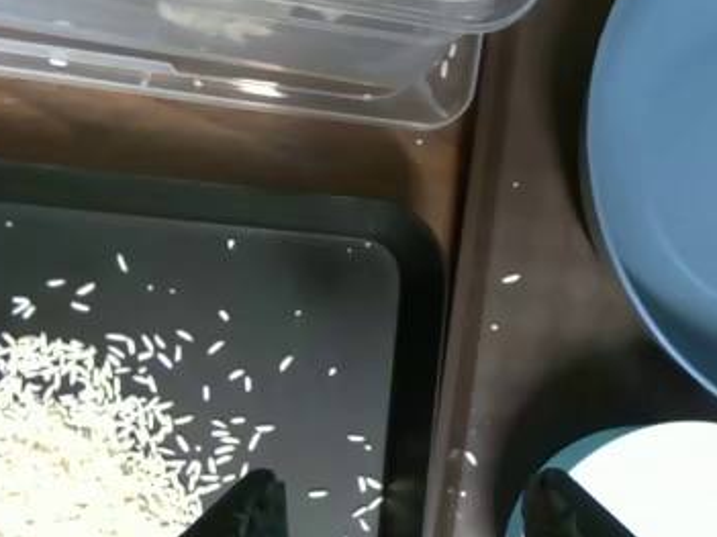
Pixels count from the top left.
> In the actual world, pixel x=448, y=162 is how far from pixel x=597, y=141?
5.7 centimetres
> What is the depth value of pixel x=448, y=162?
25.4 centimetres
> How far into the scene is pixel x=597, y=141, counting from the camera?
24.6 centimetres
